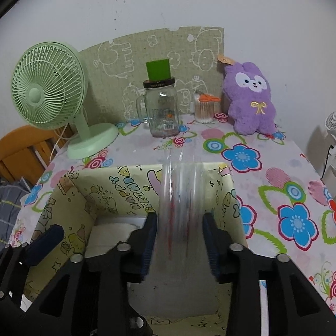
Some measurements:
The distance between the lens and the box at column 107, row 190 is 18.1 centimetres.
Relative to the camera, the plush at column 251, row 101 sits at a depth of 32.7 centimetres.
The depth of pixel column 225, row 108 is 45.0 centimetres.
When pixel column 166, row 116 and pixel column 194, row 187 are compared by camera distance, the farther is pixel column 166, row 116.
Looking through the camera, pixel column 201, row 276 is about 14.6 centimetres away.
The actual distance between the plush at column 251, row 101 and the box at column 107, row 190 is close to 36.6 centimetres.
